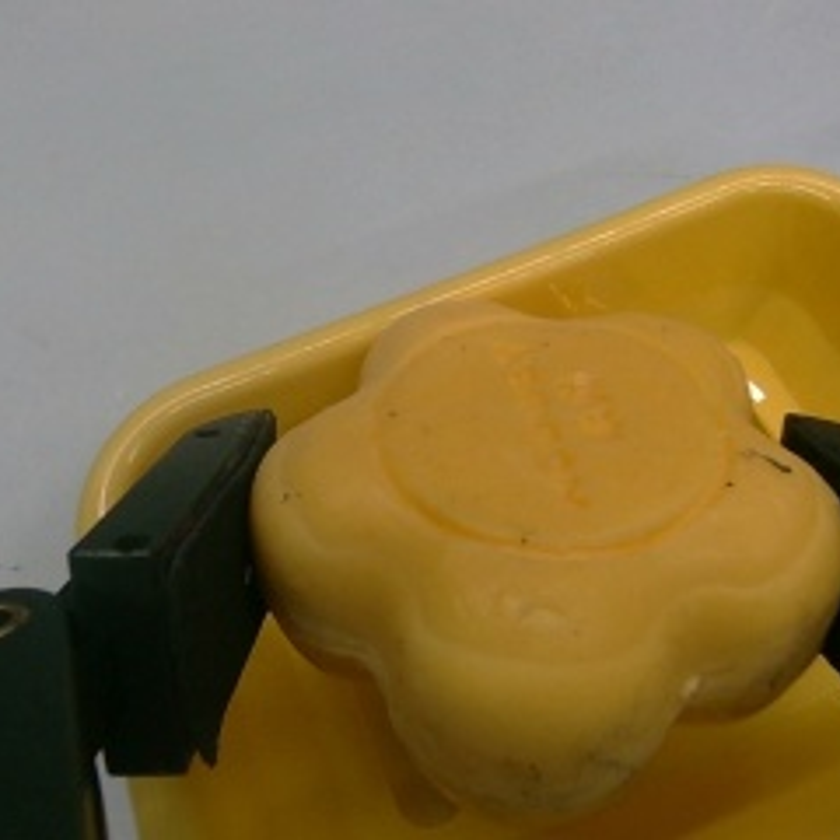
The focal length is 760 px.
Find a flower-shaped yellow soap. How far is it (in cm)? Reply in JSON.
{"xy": [551, 547], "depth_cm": 6.6}
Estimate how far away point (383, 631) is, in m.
0.069
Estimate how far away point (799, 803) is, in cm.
11.2
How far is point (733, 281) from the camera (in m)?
0.131
